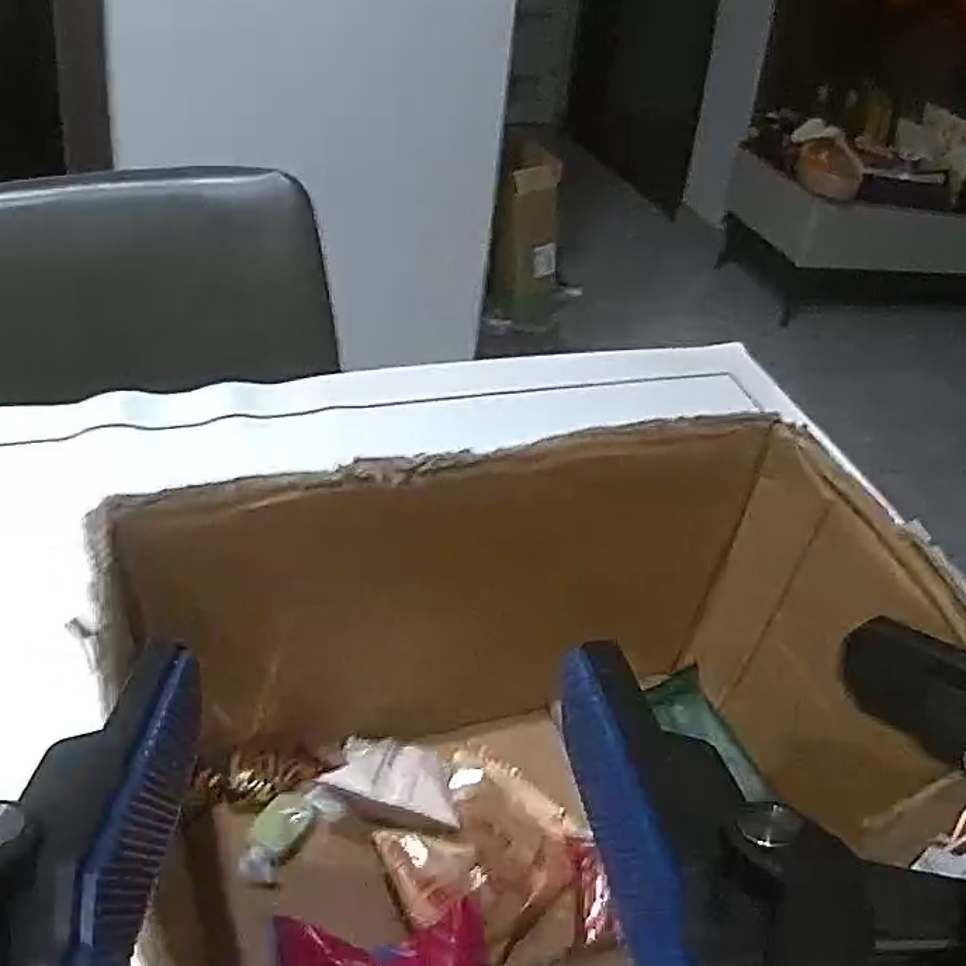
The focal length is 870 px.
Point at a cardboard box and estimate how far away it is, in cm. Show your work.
Location: (527, 249)
Endpoints: (521, 324), (533, 141)
Apparent size = √((533 - 521)² + (324 - 141)²) = 183 px
Physical size ≈ 32.8 cm
Distance from the camera = focal length · physical size / apparent size = 870 · 32.8 / 183 = 155.9 cm
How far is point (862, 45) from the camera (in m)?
2.065
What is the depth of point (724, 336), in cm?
211.0
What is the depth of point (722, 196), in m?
2.444
